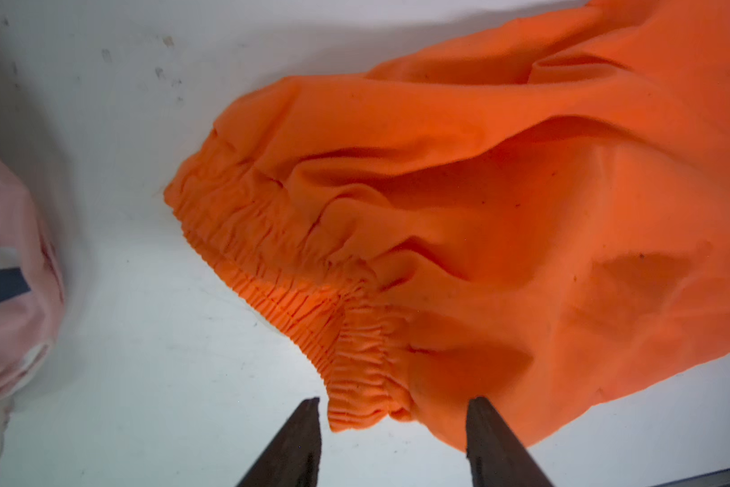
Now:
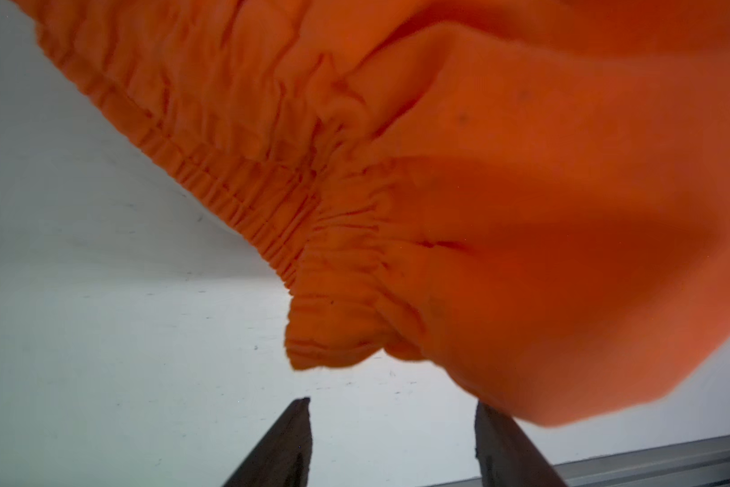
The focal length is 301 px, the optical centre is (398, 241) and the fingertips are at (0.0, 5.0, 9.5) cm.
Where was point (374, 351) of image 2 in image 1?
[383, 416]
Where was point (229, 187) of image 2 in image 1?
[285, 308]
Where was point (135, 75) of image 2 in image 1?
[241, 254]
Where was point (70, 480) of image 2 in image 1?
out of view
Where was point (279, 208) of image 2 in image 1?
[315, 319]
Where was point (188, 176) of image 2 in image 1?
[258, 302]
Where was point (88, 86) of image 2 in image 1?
[209, 257]
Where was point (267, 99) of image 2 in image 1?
[320, 268]
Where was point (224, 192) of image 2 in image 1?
[281, 311]
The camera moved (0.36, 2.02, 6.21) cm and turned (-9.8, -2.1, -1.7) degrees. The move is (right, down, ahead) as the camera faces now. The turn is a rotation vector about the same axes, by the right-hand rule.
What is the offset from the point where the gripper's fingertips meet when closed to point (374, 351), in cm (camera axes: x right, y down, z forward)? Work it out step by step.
Same point in image 1: (383, 416)
Lens distortion: small
Without the rotation = (383, 416) rotated by (9.8, 2.1, 1.7) degrees = (391, 352)
Disparity in x = 391 - 374 = 17 px
Pixels from centre = 391 - 398 = -7 px
Depth = (focal length * move right - pixels from centre * move ahead) / disparity = (301 * 0.36 - (-7) * 6.21) / 17 = (108.36 - (-43.47)) / 17 = 151.83 / 17 = 8.9 cm
Right of the camera: about -0.7 cm
Down from the camera: about 3.1 cm
From the fingertips = (right, down, depth) - fingertips = (-0.7, 3.1, 8.9) - (0.0, 5.0, 9.5) = (-0.7, -1.9, -0.6) cm
Is that point where the fingertips would close? no
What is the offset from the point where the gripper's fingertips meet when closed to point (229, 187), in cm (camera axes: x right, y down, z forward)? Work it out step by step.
Same point in image 1: (285, 308)
Lens distortion: small
Without the rotation = (285, 308) rotated by (9.8, 2.1, 1.7) degrees = (299, 252)
Disparity in x = 299 - 229 = 70 px
Pixels from centre = 299 - 398 = -99 px
Depth = (focal length * move right - pixels from centre * move ahead) / disparity = (301 * 0.36 - (-99) * 6.21) / 70 = (108.36 - (-614.79)) / 70 = 723.15 / 70 = 10.3 cm
Right of the camera = (x - centre x) * depth / focal length = (229 - 398) * 10.3 / 301 = -5.8 cm
Down from the camera = (y - centre y) * depth / focal length = (187 - 241) * 10.3 / 301 = -1.8 cm
From the fingertips = (right, down, depth) - fingertips = (-5.8, -1.8, 10.3) - (0.0, 5.0, 9.5) = (-5.8, -6.8, 0.8) cm
Is that point where the fingertips would close? no
